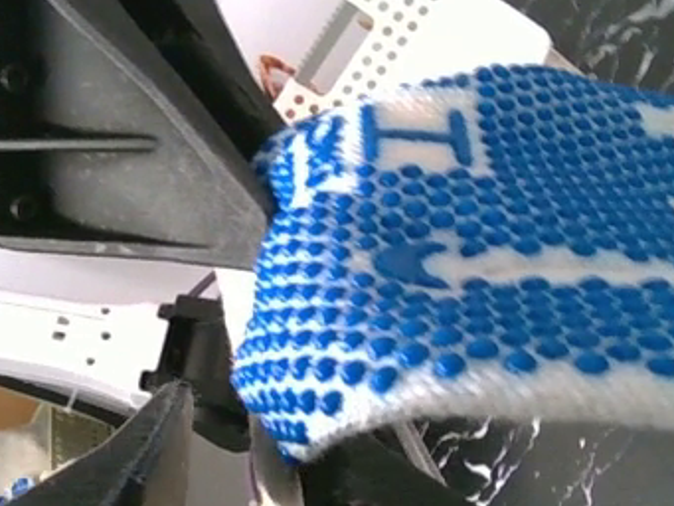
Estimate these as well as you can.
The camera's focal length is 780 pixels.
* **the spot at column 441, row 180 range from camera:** 12.2 centimetres
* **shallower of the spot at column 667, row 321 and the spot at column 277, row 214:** the spot at column 667, row 321
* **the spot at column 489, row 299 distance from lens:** 10.4 centimetres
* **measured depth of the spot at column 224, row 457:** 67.8 centimetres
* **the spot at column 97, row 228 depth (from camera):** 17.0 centimetres
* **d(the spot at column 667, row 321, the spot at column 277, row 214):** 7.0 centimetres
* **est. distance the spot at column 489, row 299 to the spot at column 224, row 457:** 61.2 centimetres
